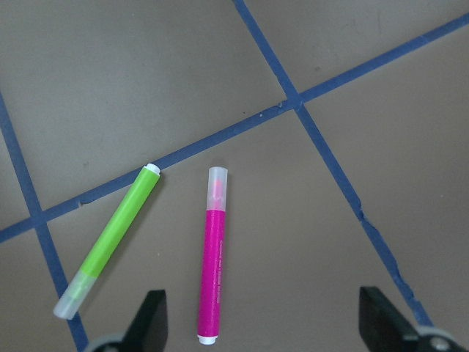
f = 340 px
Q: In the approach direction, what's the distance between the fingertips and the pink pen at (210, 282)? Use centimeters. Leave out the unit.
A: 10
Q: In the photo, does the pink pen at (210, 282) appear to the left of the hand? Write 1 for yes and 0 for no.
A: 1
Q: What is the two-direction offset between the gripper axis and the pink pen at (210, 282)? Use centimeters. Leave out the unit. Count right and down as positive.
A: -3, 3
